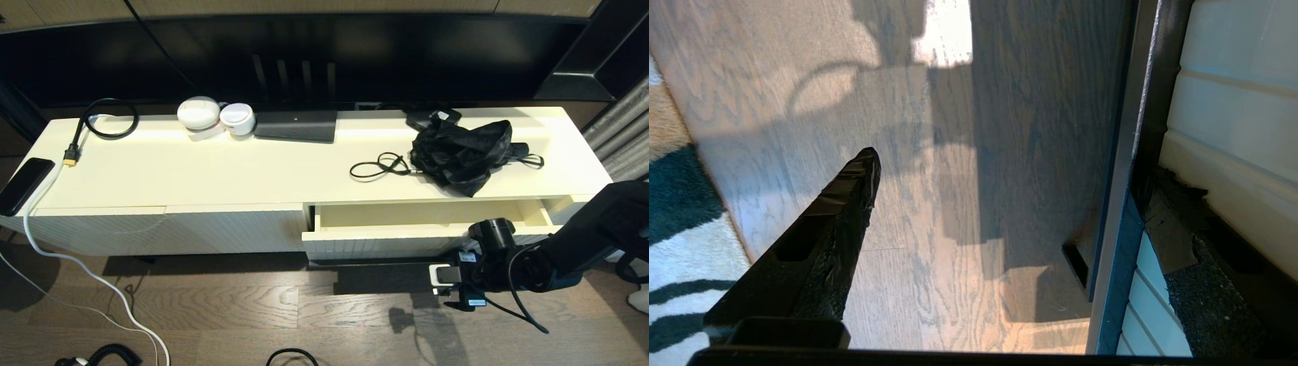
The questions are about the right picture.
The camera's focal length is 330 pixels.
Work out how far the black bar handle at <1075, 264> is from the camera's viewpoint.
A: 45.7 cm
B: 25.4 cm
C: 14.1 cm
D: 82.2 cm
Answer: A
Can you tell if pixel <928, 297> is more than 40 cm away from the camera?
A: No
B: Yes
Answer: B
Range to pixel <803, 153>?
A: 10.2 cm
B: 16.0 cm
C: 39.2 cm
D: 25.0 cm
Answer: C
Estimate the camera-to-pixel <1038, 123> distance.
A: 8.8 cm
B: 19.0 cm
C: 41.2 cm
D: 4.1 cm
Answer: C
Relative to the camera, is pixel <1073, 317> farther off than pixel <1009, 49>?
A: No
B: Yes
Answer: B
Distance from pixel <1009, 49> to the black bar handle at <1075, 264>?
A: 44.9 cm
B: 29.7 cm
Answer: B
